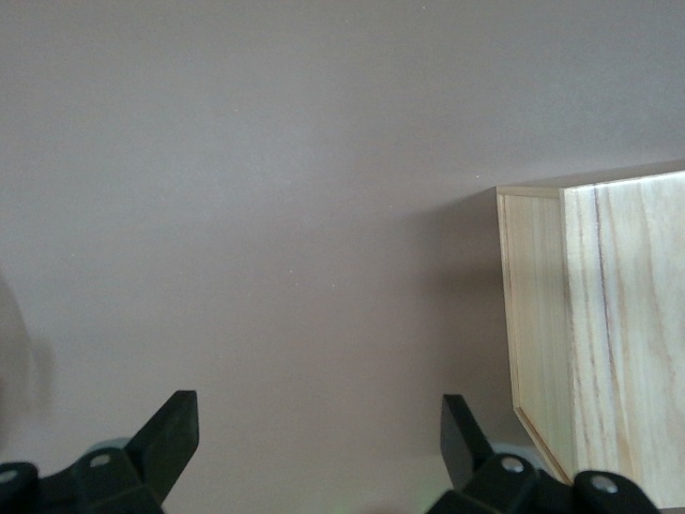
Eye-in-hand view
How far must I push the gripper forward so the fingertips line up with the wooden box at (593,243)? 8.7 inches.
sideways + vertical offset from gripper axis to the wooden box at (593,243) Right 9.4 inches; up 2.3 inches.
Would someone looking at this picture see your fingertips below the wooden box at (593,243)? Yes.
